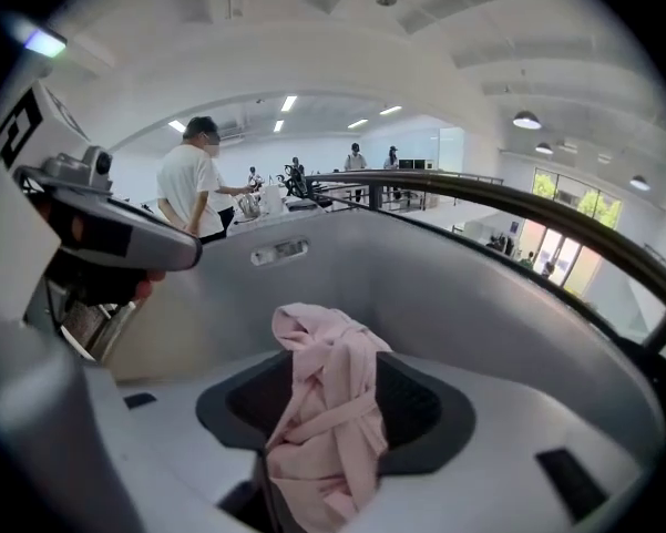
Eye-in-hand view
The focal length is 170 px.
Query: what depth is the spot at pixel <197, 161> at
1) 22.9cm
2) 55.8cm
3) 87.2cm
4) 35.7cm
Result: 3)
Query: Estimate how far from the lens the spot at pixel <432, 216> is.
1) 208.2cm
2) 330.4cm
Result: 2)
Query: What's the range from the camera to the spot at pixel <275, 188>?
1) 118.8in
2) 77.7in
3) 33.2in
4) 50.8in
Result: 4)
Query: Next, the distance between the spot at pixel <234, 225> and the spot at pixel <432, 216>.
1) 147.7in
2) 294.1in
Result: 1)
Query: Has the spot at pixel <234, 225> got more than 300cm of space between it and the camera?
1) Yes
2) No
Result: 2)
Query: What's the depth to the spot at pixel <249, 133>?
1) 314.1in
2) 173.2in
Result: 2)
